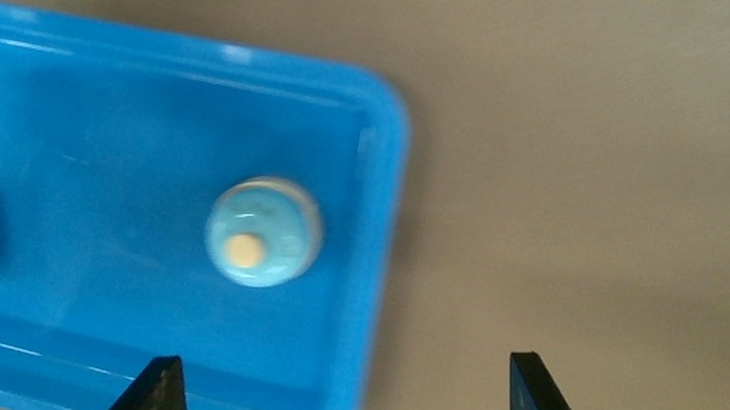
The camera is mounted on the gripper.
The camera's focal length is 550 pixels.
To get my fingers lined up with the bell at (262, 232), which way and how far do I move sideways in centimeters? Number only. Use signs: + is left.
5.4

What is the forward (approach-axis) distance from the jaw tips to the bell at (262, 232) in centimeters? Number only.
14.2

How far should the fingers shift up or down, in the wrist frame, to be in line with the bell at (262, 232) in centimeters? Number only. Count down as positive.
-0.5

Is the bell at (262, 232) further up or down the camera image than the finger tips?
up

